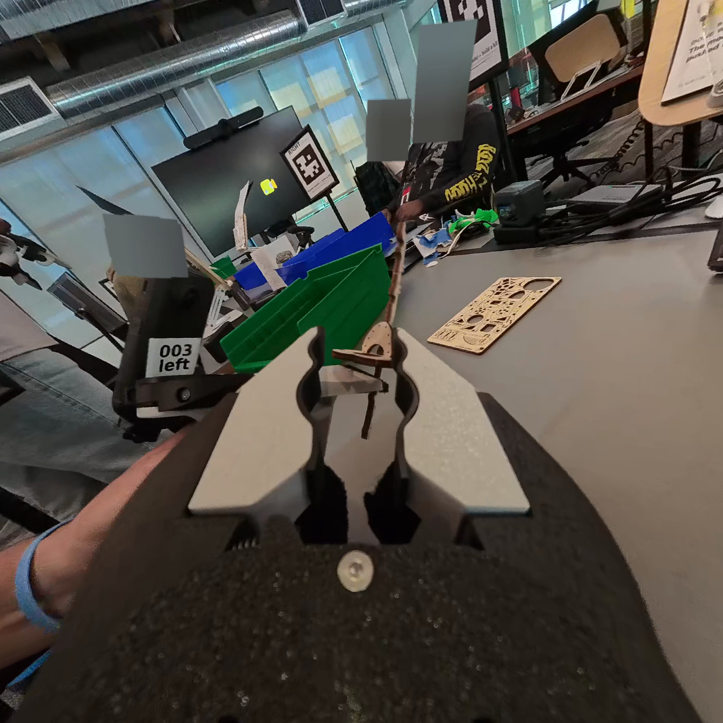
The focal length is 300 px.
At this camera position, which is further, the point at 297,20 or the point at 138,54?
the point at 297,20

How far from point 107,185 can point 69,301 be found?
11.734ft

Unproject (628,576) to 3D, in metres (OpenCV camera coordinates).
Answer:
(0.046, 0.037, 0.053)

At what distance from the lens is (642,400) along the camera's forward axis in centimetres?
22.0

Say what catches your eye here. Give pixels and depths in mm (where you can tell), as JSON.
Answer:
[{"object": "green bin", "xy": [313, 305]}, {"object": "strip", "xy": [395, 273], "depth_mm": 164}]

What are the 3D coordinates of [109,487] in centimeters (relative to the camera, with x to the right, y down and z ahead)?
(-15.4, 7.7, 18.6)

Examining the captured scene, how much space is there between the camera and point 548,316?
13.50 inches

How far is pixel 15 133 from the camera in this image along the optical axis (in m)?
2.855

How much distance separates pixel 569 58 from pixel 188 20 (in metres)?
4.361

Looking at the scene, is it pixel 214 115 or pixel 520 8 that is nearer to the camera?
pixel 214 115

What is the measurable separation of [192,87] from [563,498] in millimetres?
5616

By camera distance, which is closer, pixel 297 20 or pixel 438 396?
pixel 438 396

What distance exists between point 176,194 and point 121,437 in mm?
3364

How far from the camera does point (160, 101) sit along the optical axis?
12.821 ft

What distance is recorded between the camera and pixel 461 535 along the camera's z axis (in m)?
0.065

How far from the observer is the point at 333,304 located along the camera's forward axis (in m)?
0.460

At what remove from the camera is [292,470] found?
70 mm

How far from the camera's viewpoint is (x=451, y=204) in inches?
49.36
